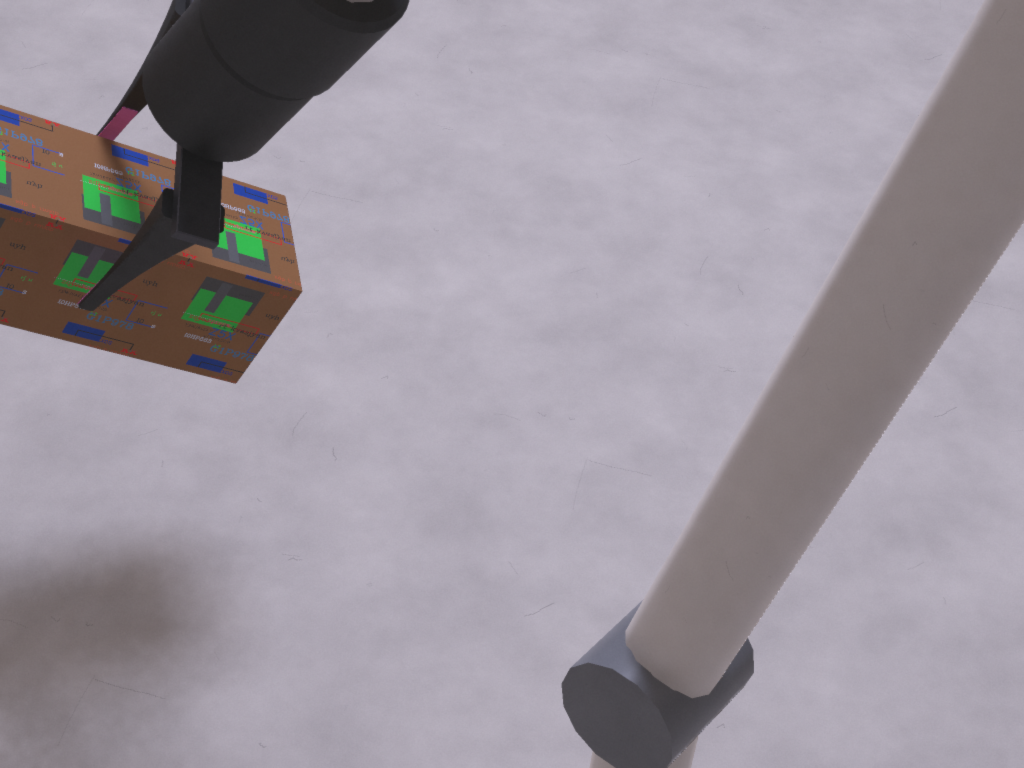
Need depth of the surface at (575,309) from the camera. A rough figure will do.
123 cm

checking depth order, the surface at (384,173) or the surface at (236,378) nearer the camera?
the surface at (236,378)

Find the depth of the surface at (254,131). A rough figure will do.
75 cm

Between the surface at (512,14) and the surface at (170,229), how far is it? A rough figure will do.
82 cm

How far is the surface at (575,309) located from the surface at (283,532)? A rough figure will do.
29 cm

